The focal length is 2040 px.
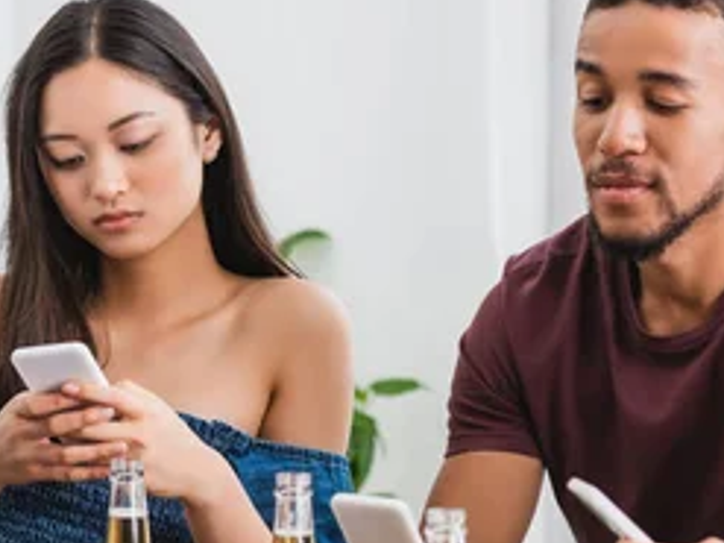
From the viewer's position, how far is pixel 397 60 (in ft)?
15.2

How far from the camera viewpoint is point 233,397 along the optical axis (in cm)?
270

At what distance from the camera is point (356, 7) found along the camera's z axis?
15.4 feet

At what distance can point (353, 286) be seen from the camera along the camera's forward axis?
4696 mm

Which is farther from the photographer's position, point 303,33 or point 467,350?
point 303,33

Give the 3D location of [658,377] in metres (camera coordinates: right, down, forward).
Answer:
(0.37, 0.13, 2.54)

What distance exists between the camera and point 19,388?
8.98ft

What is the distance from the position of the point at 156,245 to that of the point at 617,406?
0.64 metres

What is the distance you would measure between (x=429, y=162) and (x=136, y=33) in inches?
75.7

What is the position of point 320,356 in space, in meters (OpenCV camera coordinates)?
(-0.06, 0.11, 2.73)

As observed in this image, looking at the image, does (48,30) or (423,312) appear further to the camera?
(423,312)

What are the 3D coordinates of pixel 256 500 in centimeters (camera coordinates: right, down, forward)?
(-14, 29, 260)

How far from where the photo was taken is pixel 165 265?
279 centimetres

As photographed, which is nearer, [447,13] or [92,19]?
[92,19]

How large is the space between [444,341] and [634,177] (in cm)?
214

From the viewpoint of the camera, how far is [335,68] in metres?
4.74

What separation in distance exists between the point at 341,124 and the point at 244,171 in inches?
76.3

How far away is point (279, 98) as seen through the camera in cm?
481

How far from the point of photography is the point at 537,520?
14.1 feet

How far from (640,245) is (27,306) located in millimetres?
833

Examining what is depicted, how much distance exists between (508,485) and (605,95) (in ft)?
1.66
